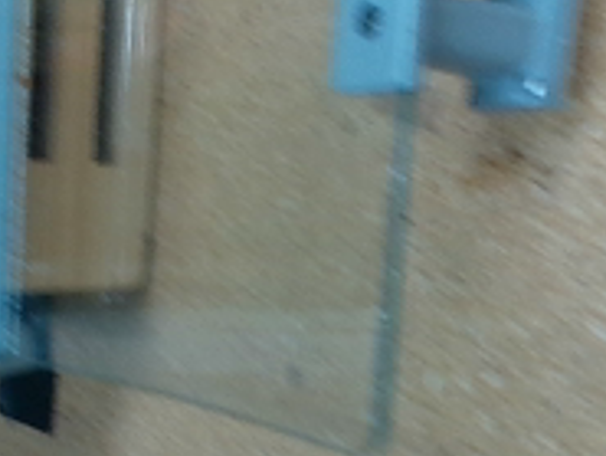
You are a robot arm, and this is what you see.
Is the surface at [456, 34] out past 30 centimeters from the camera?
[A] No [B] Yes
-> [A]
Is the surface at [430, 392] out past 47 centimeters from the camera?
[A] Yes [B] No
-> [B]
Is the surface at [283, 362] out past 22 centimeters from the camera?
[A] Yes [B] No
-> [A]
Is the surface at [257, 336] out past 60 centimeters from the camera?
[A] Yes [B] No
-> [B]
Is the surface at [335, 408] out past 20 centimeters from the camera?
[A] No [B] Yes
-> [B]
